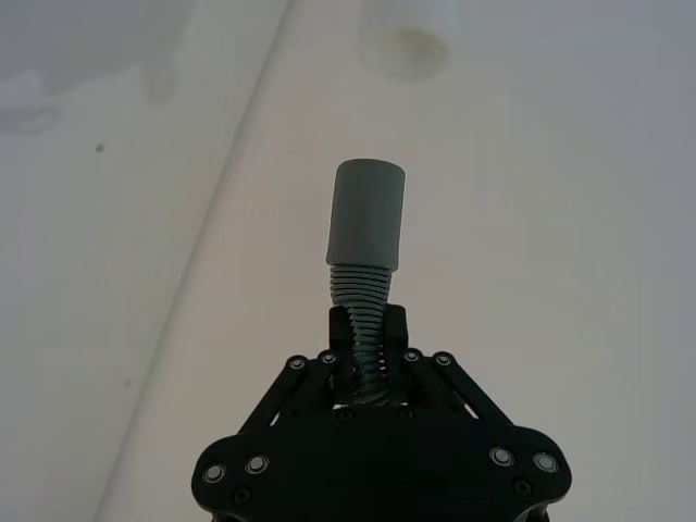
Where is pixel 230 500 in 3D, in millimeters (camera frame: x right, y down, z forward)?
(-26, 53, 94)

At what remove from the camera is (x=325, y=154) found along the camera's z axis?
40.6 centimetres

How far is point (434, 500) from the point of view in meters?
0.10

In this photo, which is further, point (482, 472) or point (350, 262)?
point (350, 262)

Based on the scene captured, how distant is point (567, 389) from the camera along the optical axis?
35.8cm

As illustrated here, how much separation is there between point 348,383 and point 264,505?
6.1 cm

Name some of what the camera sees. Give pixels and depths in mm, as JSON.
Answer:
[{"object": "collar", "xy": [367, 212], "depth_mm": 165}]

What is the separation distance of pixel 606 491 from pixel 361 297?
320 mm

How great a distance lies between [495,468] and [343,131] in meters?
0.35

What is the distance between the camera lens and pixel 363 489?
97 mm

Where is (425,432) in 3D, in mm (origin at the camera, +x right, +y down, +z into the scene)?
(21, 45, 111)

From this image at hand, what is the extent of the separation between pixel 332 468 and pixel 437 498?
0.082ft

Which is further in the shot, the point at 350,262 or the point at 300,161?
the point at 300,161

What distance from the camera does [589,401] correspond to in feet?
1.16

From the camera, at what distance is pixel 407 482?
99mm

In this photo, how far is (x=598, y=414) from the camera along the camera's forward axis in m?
0.35

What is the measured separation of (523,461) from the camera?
0.338 ft
